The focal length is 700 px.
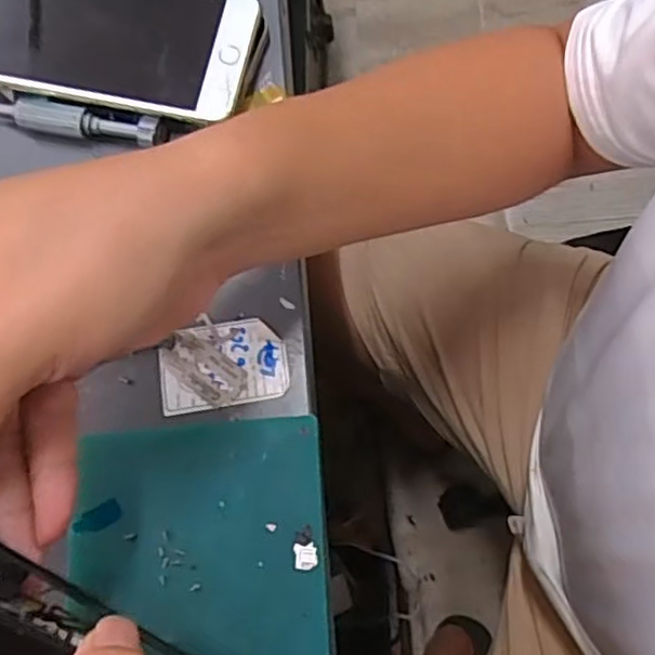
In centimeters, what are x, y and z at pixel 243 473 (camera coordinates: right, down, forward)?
(-3.4, 6.3, 31.8)

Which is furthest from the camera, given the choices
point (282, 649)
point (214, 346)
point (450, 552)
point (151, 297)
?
point (450, 552)

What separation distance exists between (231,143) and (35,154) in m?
0.18

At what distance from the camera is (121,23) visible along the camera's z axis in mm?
373

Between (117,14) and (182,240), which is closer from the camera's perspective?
(182,240)

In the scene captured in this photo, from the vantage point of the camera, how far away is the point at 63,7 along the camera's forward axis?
1.232ft

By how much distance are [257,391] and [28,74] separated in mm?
200

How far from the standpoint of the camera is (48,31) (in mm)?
372

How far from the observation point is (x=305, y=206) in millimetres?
273

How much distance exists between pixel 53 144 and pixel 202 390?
15.4 cm

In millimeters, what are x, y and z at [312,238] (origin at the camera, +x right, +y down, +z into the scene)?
(-4, -38, 293)

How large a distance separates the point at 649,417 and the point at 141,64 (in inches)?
12.25

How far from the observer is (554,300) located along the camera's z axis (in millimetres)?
564

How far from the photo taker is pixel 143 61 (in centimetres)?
36.7

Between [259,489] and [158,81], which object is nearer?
[259,489]

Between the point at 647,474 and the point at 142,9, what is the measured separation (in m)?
0.35

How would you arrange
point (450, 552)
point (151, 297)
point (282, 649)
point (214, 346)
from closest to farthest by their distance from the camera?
point (151, 297)
point (282, 649)
point (214, 346)
point (450, 552)

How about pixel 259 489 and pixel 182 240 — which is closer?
pixel 182 240

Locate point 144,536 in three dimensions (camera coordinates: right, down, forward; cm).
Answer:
(-7.5, 8.8, 31.7)

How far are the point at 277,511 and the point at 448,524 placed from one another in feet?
2.48

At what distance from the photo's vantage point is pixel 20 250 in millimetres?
215

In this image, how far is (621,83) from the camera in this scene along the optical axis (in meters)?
0.31

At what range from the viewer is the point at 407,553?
1.02 meters
